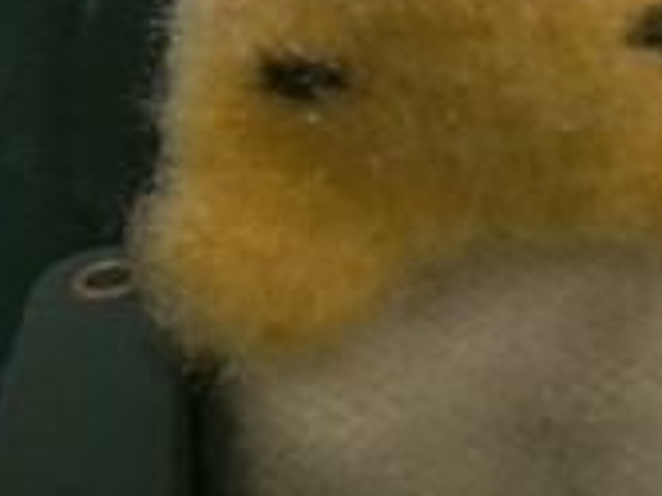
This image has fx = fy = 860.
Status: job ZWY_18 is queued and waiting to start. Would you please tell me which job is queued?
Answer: ZWY_18
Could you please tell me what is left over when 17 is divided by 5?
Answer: The remainder is 2.
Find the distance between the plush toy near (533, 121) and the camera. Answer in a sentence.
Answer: Looking through the camera, the plush toy near (533, 121) is about 58 mm away.
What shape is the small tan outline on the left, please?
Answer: It is an oval ring.
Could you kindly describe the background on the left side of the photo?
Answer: A dark, greenish background
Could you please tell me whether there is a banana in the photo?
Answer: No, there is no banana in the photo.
